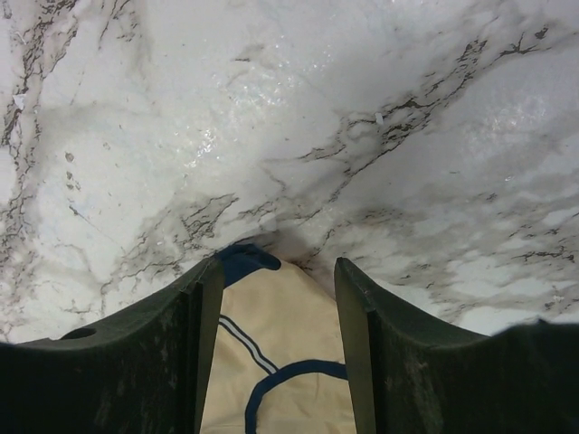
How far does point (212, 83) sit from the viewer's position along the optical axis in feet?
0.520

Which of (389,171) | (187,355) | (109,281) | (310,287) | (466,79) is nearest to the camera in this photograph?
(187,355)

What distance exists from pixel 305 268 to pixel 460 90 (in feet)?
0.358

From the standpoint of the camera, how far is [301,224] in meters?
0.178

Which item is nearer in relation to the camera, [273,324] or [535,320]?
[535,320]

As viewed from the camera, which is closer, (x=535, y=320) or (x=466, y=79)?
(x=466, y=79)

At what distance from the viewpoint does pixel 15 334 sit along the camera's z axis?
0.298m

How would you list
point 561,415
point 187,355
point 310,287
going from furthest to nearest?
point 310,287 > point 187,355 > point 561,415

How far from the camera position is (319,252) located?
183 mm

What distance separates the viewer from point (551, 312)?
0.164 meters

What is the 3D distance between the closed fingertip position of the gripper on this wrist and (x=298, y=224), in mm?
35

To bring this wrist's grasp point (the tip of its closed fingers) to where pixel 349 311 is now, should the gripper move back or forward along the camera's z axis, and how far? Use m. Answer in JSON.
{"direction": "back", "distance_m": 0.041}

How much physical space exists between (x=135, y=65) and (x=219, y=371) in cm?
19.8

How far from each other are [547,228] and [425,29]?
0.315 feet

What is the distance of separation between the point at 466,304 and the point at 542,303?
0.107ft

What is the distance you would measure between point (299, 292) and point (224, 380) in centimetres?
10.5

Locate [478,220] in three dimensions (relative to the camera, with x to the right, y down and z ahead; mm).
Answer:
(81, 0, 154)

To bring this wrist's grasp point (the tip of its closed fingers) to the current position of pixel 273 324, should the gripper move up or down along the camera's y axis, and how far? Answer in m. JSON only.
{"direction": "down", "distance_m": 0.044}

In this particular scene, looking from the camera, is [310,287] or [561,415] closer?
[561,415]

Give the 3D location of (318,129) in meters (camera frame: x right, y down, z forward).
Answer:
(0.012, -0.039, 0.155)

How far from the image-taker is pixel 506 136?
137 millimetres

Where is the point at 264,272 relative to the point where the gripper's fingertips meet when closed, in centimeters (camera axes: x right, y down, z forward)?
(-1.0, 1.0, 4.9)

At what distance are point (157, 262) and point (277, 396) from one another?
12.3cm

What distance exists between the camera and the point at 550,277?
0.157 metres

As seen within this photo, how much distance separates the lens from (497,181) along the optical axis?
0.476 ft

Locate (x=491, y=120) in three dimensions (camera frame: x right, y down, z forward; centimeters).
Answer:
(7.7, -3.8, 13.6)

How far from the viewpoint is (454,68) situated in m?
0.132
